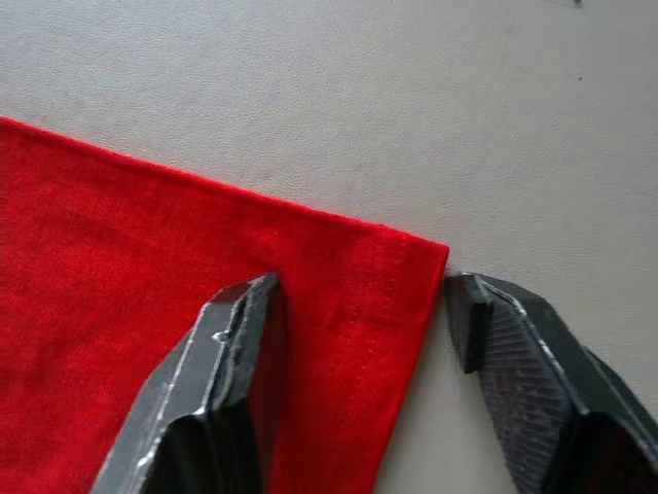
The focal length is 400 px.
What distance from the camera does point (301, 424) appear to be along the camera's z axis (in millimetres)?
91

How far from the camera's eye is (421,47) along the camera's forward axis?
0.10 m

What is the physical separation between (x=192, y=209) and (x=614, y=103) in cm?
11.0

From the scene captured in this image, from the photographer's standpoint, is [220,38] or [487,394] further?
[220,38]

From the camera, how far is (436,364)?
9.9 centimetres

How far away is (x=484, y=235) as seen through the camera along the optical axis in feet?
0.32

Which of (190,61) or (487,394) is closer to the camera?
(487,394)

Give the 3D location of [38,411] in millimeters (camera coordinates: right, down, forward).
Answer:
(-68, 39, 93)

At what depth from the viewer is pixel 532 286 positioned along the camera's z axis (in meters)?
0.10

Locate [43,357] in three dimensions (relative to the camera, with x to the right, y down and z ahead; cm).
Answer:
(-6.7, 2.6, 9.4)

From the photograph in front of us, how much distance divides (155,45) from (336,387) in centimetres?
10.2

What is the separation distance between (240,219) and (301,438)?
2.09 inches

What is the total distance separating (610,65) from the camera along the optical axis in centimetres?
10.3

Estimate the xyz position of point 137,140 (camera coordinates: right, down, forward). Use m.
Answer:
(-0.051, -0.028, 0.106)

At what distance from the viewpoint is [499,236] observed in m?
0.10

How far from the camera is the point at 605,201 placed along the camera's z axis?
99mm

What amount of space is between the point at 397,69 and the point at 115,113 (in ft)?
0.25

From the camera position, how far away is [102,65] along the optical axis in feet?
0.36

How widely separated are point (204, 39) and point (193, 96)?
0.054 feet
